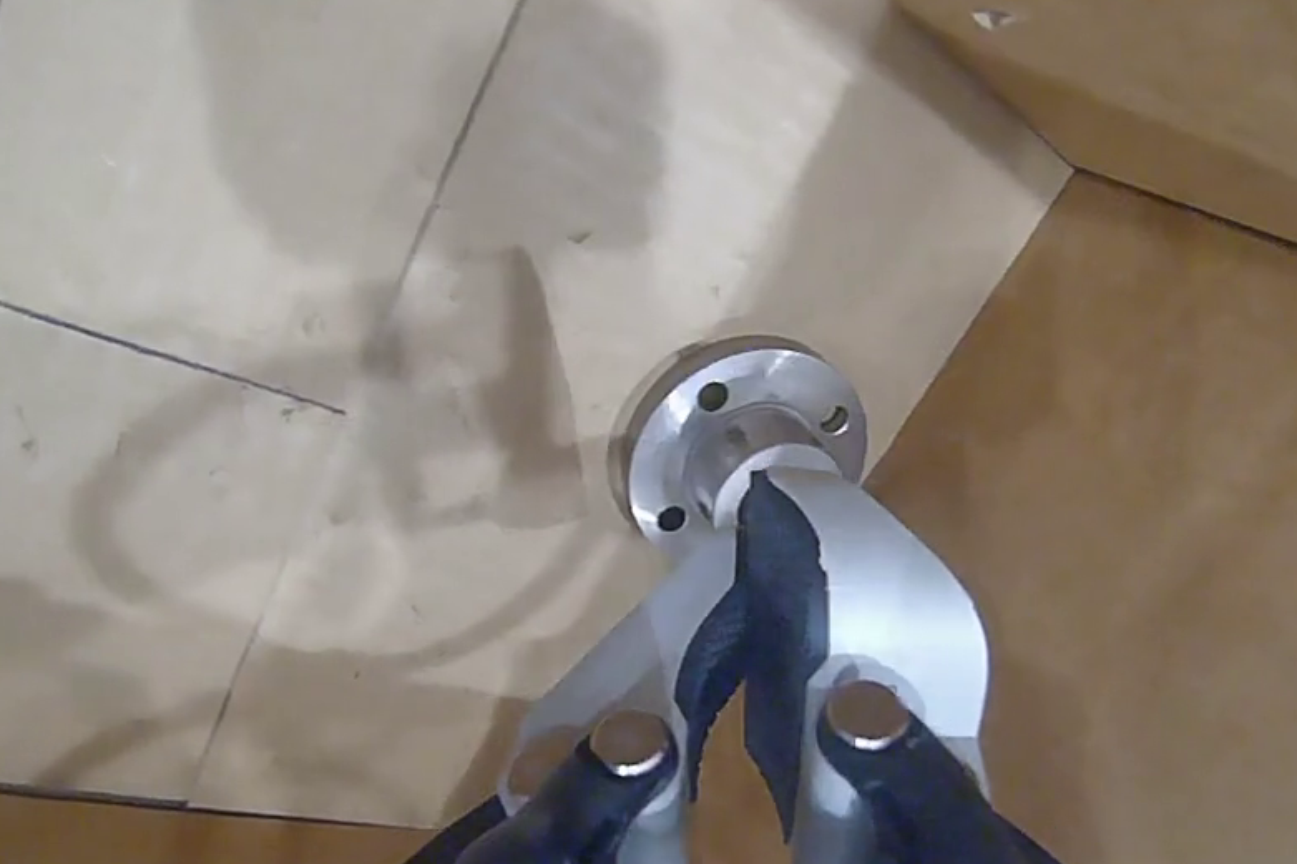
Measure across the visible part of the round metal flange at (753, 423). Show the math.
Actual size: about 5.5 cm
Endpoints: (618, 472), (853, 387)
Size in the image = sqrt((853 - 618)^2 + (472 - 387)^2) = 250 px
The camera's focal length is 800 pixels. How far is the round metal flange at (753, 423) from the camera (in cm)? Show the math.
Distance = focal length * actual size / size in the image = 800 * 5.5 / 250 = 17.6 cm
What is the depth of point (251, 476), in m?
0.148
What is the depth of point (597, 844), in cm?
7.9
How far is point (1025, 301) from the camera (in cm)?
17.9
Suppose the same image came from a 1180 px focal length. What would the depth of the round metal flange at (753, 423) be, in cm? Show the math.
Distance = focal length * actual size / size in the image = 1180 * 5.5 / 250 = 26.0 cm
